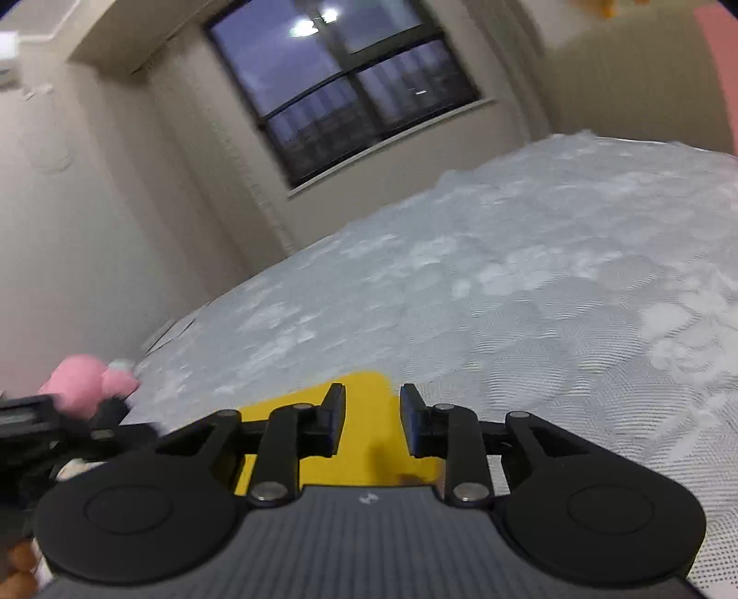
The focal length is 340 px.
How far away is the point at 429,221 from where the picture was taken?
30.14 inches

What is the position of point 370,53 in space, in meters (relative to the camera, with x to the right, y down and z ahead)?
(0.010, -1.610, 1.712)

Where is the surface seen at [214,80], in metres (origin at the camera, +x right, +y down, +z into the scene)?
(-1.053, -1.565, 1.784)

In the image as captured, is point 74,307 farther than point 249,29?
No

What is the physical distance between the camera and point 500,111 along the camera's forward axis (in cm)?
171.0

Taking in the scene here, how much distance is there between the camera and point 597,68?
2.077 feet

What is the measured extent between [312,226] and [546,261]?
6.406 feet

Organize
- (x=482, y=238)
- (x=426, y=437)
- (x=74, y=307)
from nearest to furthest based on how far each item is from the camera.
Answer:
1. (x=426, y=437)
2. (x=482, y=238)
3. (x=74, y=307)

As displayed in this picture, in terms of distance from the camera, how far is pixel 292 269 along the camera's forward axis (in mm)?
1088

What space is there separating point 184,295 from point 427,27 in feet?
7.090

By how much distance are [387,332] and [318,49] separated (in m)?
2.197

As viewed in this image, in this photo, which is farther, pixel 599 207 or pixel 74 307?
pixel 74 307

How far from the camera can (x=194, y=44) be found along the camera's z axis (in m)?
1.647

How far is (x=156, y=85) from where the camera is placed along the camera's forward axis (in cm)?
174.6

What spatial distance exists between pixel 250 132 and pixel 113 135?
91.6 cm

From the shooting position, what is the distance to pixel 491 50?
57.13 inches

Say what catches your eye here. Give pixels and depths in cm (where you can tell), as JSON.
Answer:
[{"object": "pink plush toy", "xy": [87, 383], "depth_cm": 75.7}, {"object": "window", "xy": [341, 88]}]

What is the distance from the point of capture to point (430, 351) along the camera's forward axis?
0.343 m
